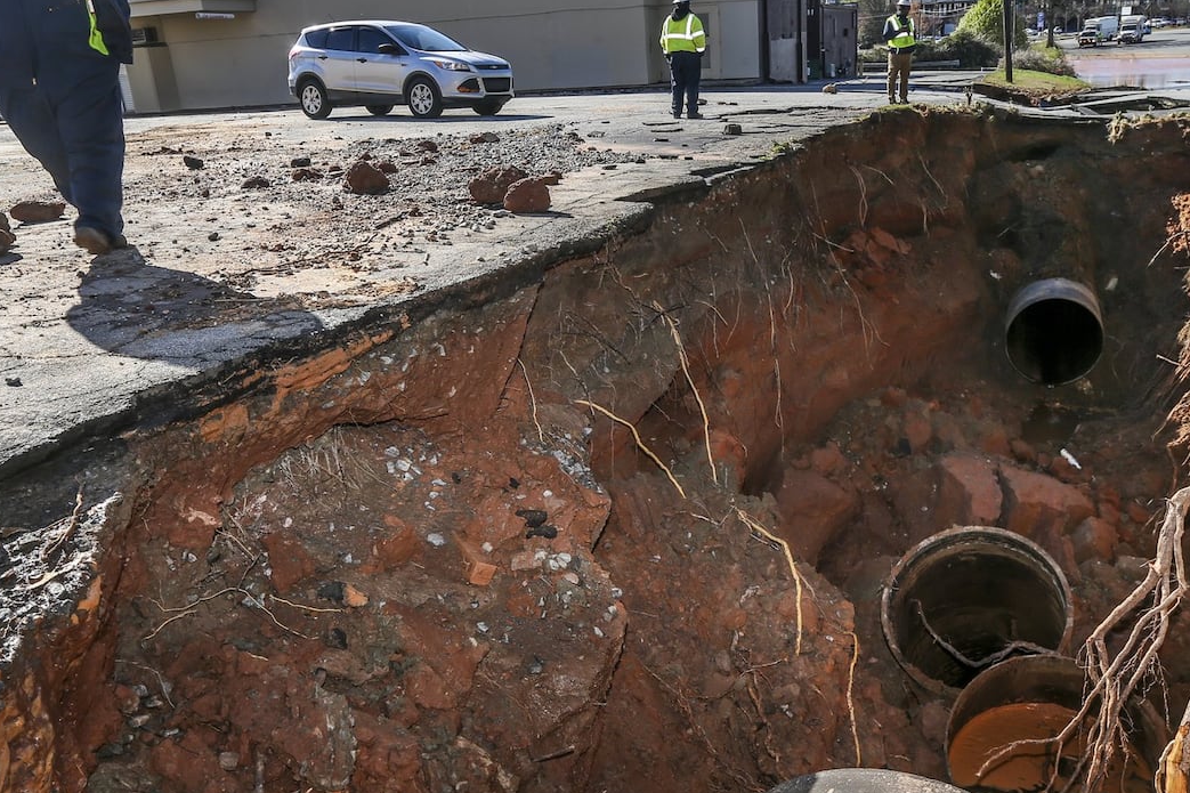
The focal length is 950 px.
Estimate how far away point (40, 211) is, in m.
5.465
